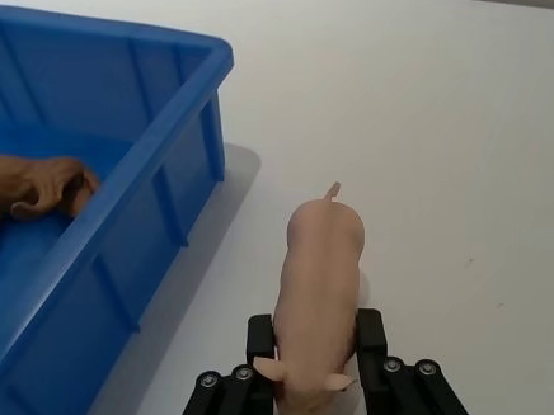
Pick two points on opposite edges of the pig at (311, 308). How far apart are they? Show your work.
Physical size ~ 2.7 cm
Opposite edges: (275, 305), (355, 312)
Size in pixels = sqrt((355 - 275)**2 + (312 - 305)**2) = 80 px
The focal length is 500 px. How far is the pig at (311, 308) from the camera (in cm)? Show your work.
Distance = focal length * physical size / size in pixels = 500 * 2.7 / 80 = 16.9 cm
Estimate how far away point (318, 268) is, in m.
0.170
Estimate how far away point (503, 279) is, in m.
0.229
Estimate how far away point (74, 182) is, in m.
0.242
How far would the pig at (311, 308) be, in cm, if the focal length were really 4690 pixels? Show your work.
Distance = focal length * physical size / size in pixels = 4690 * 2.7 / 80 = 158.3 cm
